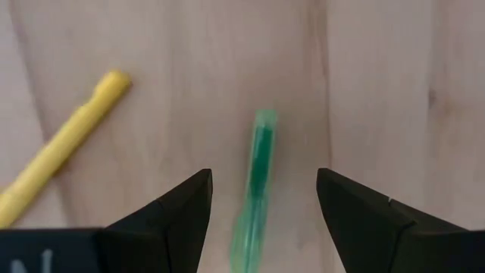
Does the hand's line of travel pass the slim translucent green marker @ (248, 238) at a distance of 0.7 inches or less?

No

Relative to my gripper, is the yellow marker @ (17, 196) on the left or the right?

Left

